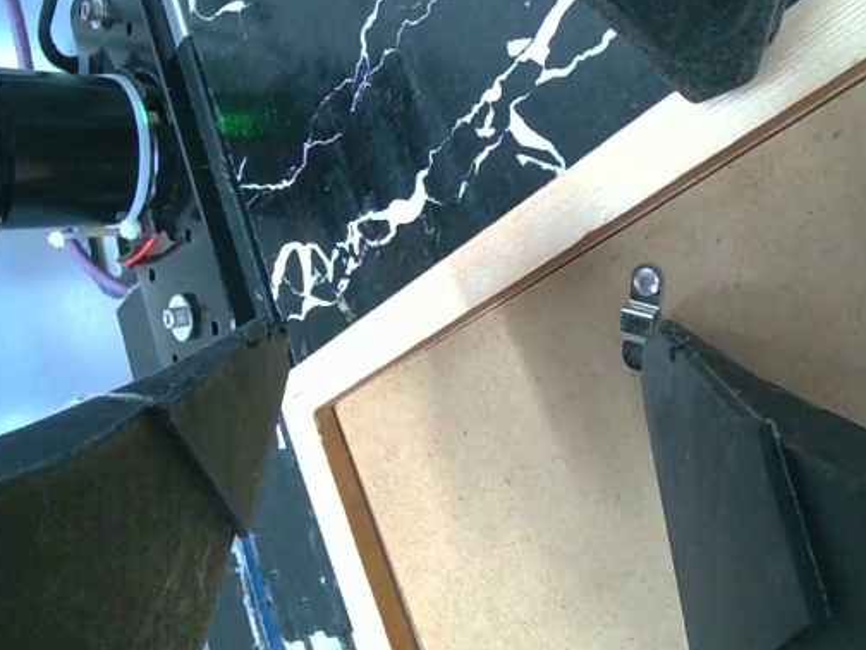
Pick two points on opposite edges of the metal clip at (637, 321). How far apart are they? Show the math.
Physical size ≈ 2.2 cm
Edges: (625, 362), (654, 265)
Size in pixels = √((654 − 625)² + (362 − 265)²) = 101 px
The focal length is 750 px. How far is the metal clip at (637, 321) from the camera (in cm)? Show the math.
Distance from the camera = focal length × physical size ÷ size in pixels = 750 × 2.2 ÷ 101 = 16.3 cm
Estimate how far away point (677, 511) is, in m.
0.121
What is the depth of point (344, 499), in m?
0.217
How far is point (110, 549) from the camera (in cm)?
8.1
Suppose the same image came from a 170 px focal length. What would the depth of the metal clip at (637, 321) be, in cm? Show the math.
Distance from the camera = focal length × physical size ÷ size in pixels = 170 × 2.2 ÷ 101 = 3.7 cm
